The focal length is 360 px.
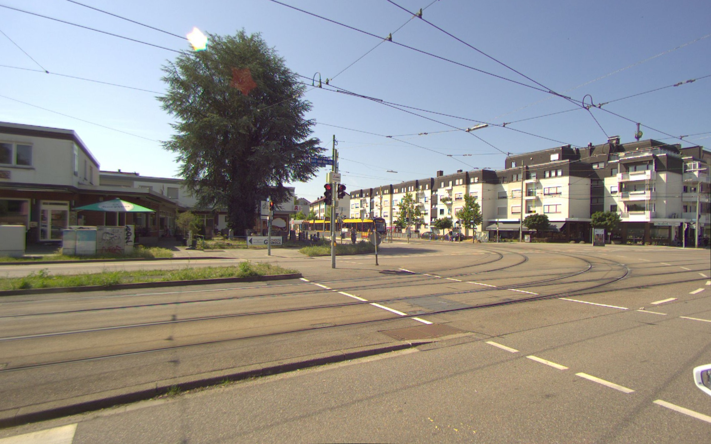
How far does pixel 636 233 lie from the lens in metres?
53.7

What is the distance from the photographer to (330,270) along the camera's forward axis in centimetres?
1243

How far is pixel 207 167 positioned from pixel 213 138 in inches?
100

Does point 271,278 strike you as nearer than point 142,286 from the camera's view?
No

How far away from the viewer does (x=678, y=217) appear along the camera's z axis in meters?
51.6

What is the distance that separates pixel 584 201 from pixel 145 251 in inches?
2488

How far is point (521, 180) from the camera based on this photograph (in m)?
63.0

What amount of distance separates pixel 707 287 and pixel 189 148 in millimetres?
31725

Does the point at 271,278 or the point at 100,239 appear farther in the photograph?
the point at 100,239

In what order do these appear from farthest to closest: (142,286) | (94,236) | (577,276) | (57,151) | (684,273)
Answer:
(57,151)
(94,236)
(684,273)
(577,276)
(142,286)

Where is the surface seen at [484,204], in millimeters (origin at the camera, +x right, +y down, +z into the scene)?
(23537, -3526, 67794)

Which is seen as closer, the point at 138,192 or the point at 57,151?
the point at 57,151

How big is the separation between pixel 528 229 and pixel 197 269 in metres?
64.7

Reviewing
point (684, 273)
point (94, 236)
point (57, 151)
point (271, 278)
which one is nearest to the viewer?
point (271, 278)

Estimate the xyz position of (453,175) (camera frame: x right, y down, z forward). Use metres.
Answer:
(18.89, -9.29, 72.07)

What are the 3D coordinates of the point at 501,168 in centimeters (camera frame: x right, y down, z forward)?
(2641, -1005, 6721)

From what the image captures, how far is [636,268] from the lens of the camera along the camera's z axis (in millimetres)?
15359

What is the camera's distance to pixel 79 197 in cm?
2503

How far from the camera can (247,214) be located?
33.9 meters

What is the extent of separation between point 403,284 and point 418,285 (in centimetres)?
54

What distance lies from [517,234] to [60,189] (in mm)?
59687

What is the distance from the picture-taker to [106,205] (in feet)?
70.0

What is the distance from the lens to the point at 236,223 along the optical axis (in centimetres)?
3403
